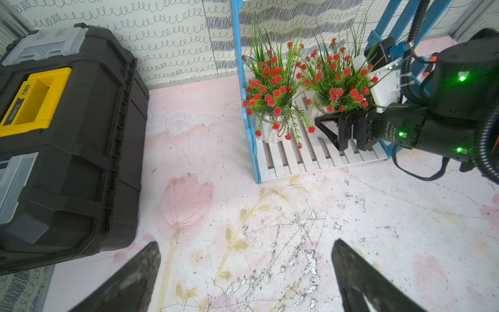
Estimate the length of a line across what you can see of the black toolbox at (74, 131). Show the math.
Actual size ≈ 38.1 cm
Edges: (74, 29), (74, 258)
Size in pixels = 258 - 29 = 229 px
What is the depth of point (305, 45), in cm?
53.2
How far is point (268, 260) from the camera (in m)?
0.306
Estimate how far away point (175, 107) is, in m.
0.481
